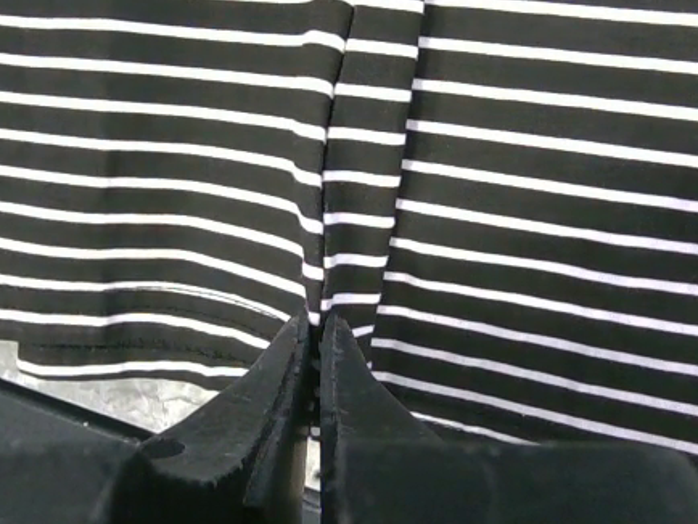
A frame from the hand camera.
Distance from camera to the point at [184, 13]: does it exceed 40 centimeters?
no

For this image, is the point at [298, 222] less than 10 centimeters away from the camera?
no

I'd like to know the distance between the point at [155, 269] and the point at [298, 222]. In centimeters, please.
4.7

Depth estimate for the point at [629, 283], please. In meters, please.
0.150

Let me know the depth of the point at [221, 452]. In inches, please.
2.9

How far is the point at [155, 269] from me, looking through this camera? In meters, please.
0.182

